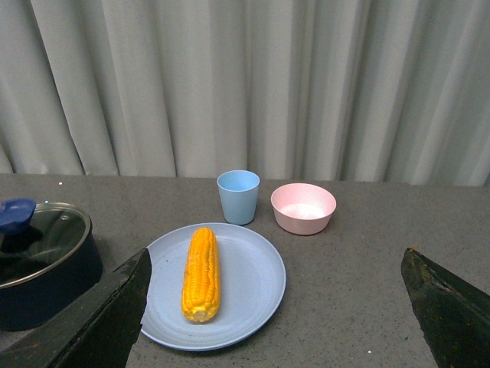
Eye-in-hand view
Is the corn still farther away than 400mm along the line the tool tip is pointing? Answer yes or no.
No
how far forward along the gripper's pointing direction is the pot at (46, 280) relative to the finger tips
185mm
Across and up/down, how far is the pot from where the TCP is pointing?
Left by 251mm, down by 212mm
